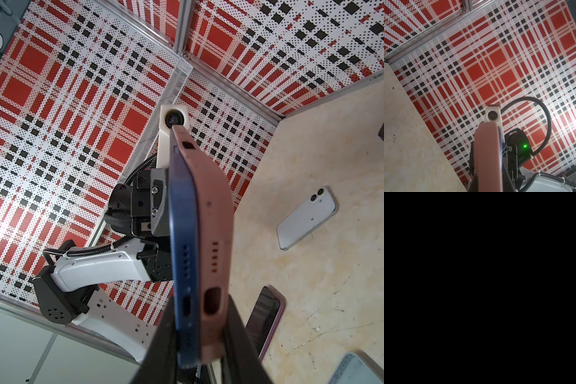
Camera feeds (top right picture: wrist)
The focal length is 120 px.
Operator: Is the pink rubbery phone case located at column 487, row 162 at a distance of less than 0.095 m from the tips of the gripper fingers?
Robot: Yes.
